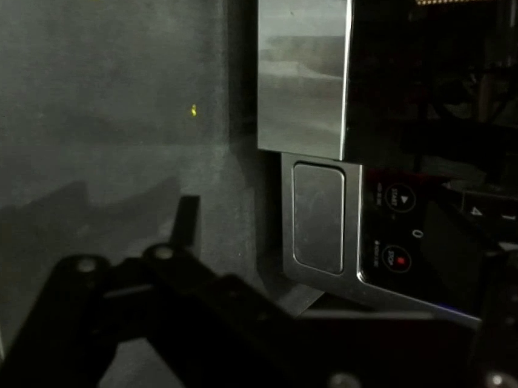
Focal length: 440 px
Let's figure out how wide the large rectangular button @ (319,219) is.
3.2 cm

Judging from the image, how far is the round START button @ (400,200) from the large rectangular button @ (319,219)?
5.0 cm

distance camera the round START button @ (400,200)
23.7 cm

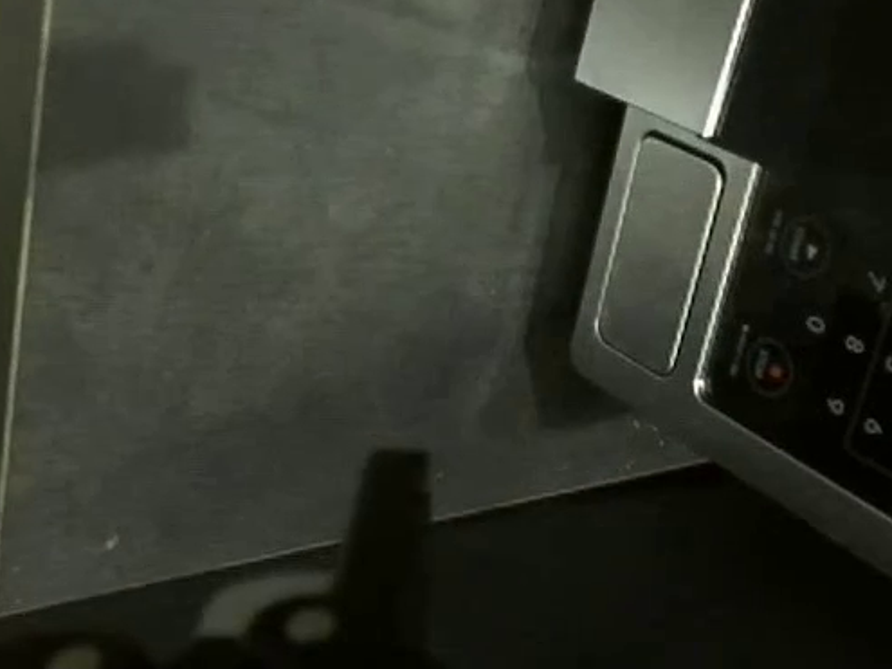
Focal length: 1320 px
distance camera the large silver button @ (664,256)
39.2 cm

